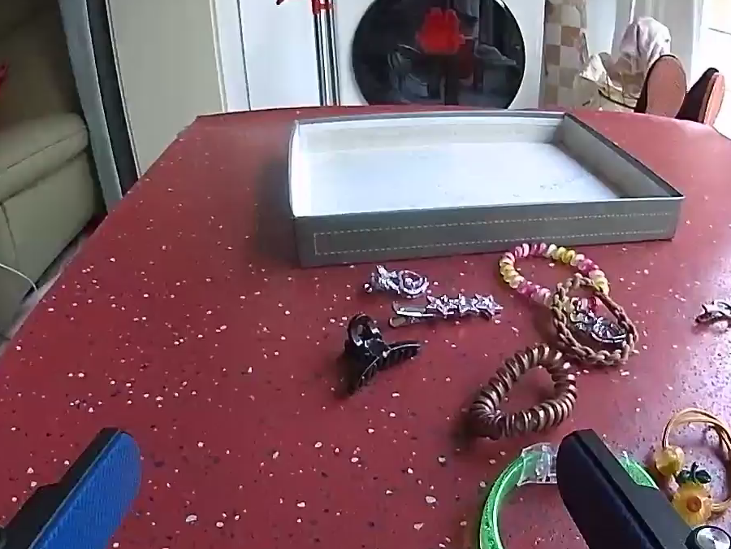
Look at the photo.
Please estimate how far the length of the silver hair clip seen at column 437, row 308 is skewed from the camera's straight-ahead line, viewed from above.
approximately 81°

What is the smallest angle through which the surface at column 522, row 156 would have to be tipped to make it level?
approximately 0°

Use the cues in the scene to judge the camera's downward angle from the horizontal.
approximately 34°

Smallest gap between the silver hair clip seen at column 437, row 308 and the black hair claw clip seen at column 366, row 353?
approximately 24 millimetres

